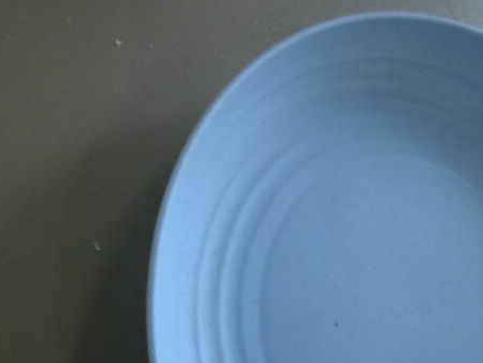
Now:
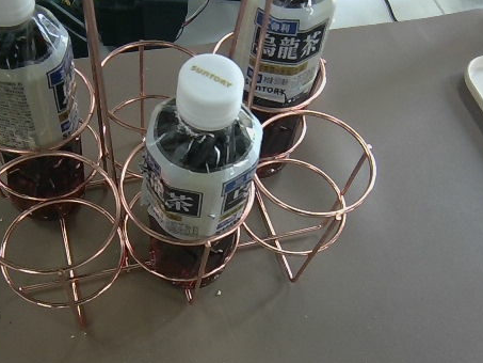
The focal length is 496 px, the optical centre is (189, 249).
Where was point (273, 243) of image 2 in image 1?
out of view
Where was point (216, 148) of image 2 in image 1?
out of view
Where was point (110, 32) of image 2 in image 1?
out of view
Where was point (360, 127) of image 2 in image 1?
out of view
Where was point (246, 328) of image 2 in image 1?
out of view
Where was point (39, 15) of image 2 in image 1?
out of view
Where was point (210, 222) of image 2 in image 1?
out of view
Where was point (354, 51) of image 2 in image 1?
out of view
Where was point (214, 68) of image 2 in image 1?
out of view
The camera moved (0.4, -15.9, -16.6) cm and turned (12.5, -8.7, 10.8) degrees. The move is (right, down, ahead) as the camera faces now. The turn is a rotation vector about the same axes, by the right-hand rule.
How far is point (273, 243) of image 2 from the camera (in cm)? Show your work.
Match in image 1: out of view, so can't triangulate
Depth ≈ 43.7 cm
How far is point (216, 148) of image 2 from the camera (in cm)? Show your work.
Match in image 1: out of view, so can't triangulate
Depth ≈ 24.3 cm
